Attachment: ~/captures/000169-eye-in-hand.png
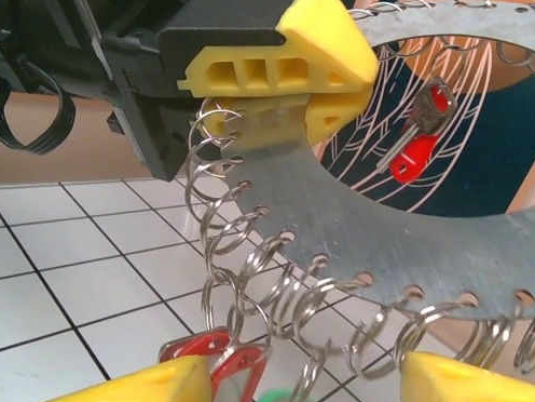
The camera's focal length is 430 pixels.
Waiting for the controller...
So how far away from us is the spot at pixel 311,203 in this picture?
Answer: 0.116 metres
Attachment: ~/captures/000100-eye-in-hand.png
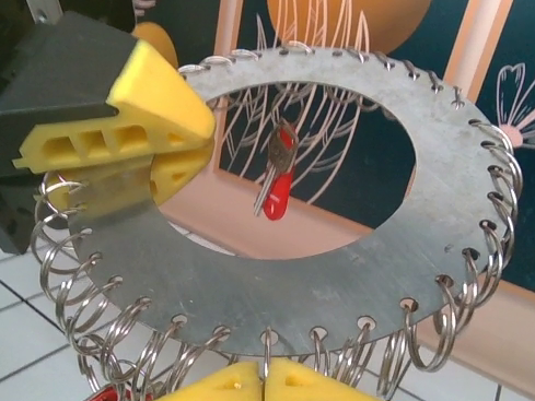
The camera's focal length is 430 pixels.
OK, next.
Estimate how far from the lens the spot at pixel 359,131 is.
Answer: 0.591 metres
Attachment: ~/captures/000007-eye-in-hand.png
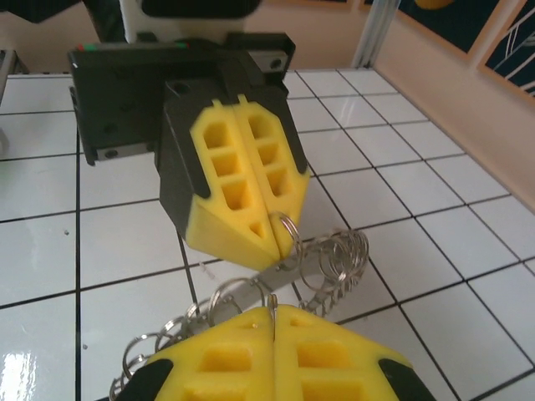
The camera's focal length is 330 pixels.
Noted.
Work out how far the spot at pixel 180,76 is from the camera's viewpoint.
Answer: 0.132 metres
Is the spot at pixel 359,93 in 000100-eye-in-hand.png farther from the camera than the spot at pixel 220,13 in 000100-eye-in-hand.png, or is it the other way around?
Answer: The spot at pixel 220,13 in 000100-eye-in-hand.png
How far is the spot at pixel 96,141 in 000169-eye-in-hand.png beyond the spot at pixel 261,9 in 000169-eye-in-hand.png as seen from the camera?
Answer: 0.636 metres
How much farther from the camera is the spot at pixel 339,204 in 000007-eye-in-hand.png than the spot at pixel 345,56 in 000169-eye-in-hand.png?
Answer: 0.296 metres
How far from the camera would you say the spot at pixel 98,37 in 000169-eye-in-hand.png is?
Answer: 0.144 metres
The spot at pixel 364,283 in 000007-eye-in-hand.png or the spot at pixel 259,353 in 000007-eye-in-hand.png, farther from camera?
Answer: The spot at pixel 364,283 in 000007-eye-in-hand.png
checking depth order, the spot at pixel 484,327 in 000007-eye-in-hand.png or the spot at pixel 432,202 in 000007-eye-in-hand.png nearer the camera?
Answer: The spot at pixel 484,327 in 000007-eye-in-hand.png
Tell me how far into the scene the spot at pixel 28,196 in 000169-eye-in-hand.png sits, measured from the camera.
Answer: 0.619 metres
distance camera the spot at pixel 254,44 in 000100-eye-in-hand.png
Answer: 0.652 metres
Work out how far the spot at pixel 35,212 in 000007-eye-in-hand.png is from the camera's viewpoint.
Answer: 0.351 metres
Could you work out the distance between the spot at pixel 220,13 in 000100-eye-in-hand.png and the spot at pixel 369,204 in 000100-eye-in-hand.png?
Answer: 0.368 metres
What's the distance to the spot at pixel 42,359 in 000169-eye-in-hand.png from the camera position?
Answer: 0.383 metres
